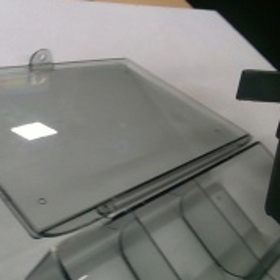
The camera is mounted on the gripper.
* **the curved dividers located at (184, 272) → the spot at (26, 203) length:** 11.0 cm
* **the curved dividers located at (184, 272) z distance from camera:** 19.8 cm
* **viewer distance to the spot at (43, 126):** 20.7 cm
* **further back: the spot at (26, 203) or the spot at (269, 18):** the spot at (269, 18)
